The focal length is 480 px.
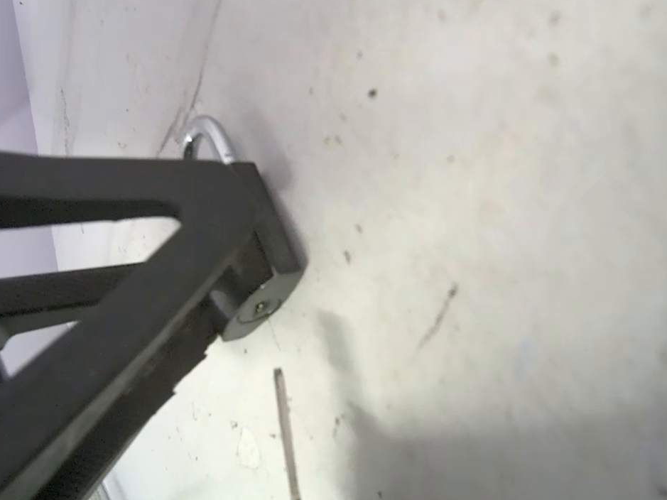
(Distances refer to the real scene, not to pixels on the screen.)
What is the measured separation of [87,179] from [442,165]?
0.06 m

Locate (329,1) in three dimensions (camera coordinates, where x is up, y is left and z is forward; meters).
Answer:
(0.040, 0.001, 0.085)

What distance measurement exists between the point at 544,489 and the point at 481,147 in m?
0.04

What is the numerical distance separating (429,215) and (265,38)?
0.180ft

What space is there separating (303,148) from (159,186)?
0.096ft

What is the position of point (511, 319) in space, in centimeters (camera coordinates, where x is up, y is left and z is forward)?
(-0.9, -2.4, 6.6)

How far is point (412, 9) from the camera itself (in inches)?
2.79

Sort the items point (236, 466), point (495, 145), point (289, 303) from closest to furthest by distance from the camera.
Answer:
point (495, 145)
point (289, 303)
point (236, 466)

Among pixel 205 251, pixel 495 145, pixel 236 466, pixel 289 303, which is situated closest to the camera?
pixel 495 145

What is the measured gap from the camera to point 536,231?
6.1 centimetres

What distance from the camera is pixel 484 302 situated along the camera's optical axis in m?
0.07

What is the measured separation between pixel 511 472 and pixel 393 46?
61mm

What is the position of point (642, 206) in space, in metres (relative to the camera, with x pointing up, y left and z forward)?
(0.004, -0.032, 0.052)

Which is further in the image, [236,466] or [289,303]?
[236,466]

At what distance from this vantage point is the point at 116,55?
0.19 meters

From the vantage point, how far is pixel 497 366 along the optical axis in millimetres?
69

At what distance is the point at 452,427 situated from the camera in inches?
3.03

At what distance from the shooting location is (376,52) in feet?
0.26

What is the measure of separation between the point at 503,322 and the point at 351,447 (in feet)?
0.16

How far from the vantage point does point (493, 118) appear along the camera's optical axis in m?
0.06

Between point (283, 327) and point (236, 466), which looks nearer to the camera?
point (283, 327)

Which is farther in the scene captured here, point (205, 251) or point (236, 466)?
point (236, 466)

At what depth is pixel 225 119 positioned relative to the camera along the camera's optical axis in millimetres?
124
